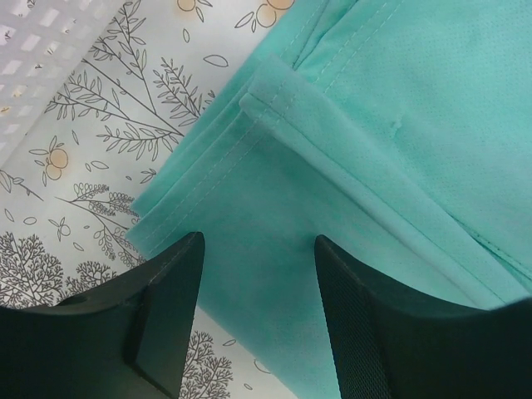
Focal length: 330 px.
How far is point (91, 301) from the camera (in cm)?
7.2
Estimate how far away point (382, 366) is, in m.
0.07
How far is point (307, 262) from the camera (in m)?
0.16
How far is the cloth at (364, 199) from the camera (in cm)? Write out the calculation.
True size ≈ 17.6 cm
Edges: (139, 199), (526, 199)
Apparent size = 526 − 139 = 387 px
Depth = focal length × true size ÷ apparent size = 330 × 17.6 ÷ 387 = 15.0 cm
